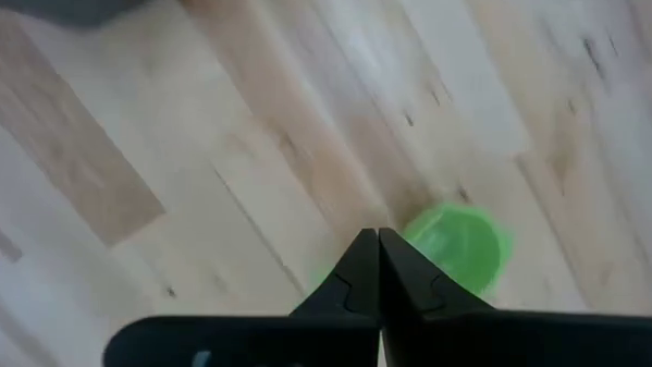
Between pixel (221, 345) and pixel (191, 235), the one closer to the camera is pixel (221, 345).
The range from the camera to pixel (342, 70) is 25.6cm.
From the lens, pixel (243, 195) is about 25.5cm away.
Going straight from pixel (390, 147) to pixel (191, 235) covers 15.9cm.
